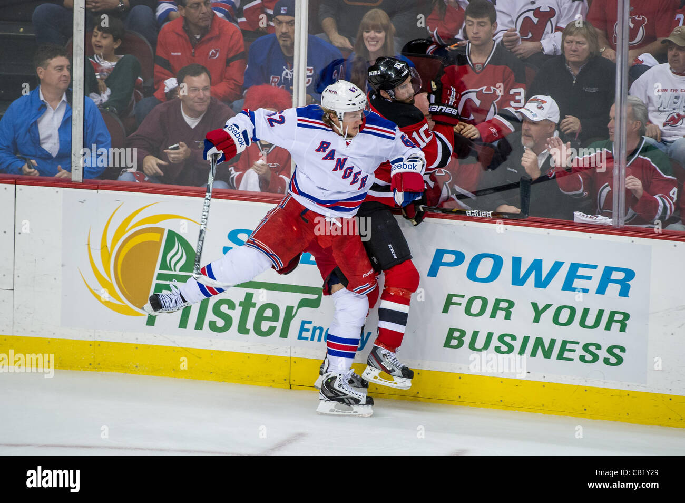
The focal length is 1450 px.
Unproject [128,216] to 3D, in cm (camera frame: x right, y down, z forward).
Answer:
(-124, -20, 838)

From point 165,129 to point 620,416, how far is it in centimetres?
303

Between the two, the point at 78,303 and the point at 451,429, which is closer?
the point at 451,429

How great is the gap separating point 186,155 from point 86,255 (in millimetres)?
840

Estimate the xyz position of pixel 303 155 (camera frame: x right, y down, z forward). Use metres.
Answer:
(-0.20, -0.48, 7.22)

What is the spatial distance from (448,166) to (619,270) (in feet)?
3.92

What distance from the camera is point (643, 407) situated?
24.7 ft

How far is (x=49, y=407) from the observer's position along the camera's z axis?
6.89m

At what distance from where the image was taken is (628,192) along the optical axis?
303 inches

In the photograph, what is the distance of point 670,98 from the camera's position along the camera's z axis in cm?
751

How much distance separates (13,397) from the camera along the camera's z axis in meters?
7.23

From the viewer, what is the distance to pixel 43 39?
838 centimetres

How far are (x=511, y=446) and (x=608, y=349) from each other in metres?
1.38

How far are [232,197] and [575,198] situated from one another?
1.92m

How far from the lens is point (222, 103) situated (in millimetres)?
8289

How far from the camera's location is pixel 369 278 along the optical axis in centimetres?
739

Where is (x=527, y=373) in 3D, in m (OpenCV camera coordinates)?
(1.00, 0.66, 7.80)

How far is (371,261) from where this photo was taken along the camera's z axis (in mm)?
7699

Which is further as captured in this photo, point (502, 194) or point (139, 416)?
point (502, 194)

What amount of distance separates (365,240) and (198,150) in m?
1.25
